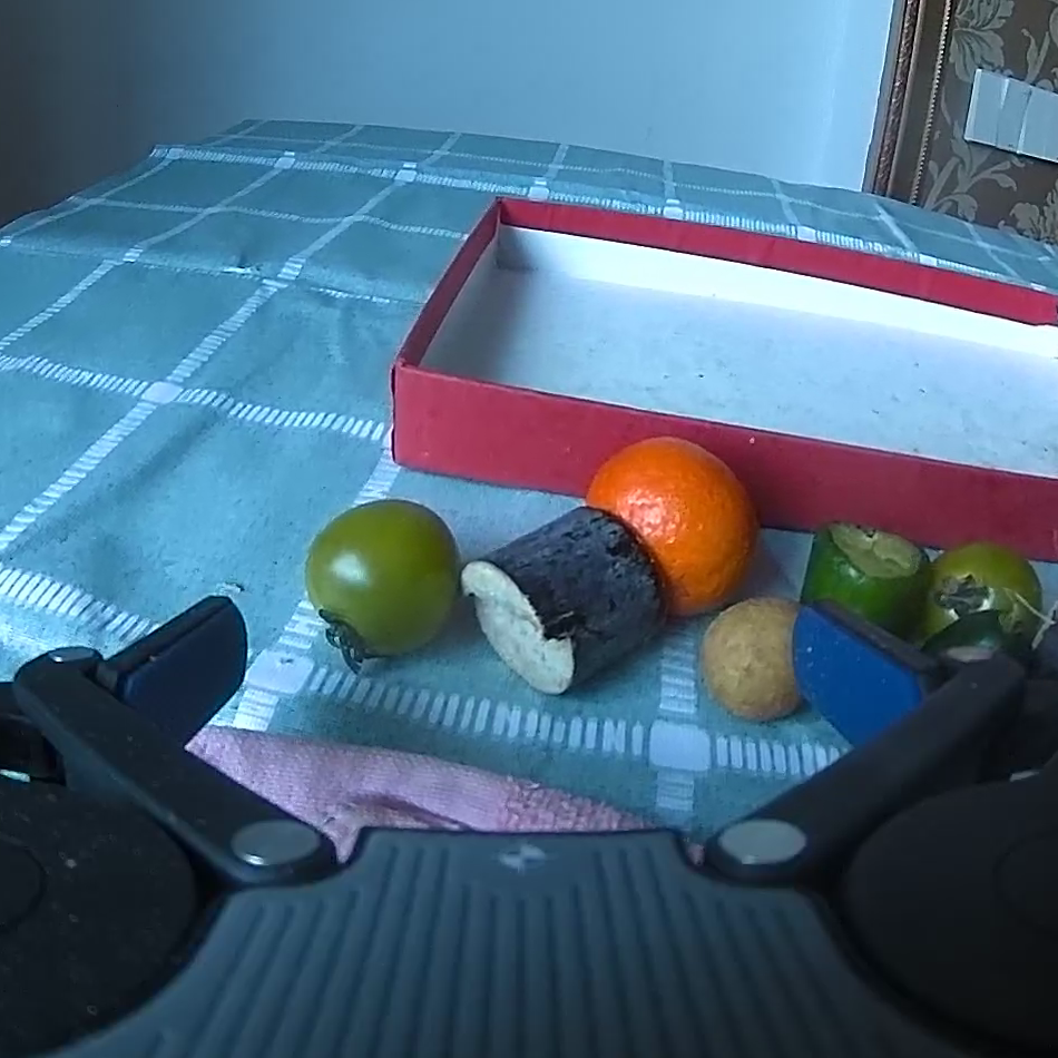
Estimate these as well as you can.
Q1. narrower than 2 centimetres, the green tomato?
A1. no

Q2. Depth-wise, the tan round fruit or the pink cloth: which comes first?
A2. the pink cloth

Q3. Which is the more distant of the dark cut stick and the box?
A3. the box

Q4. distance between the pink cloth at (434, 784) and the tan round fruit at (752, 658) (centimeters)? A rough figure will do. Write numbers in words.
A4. seven centimetres

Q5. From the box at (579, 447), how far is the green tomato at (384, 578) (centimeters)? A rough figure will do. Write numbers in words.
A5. eight centimetres

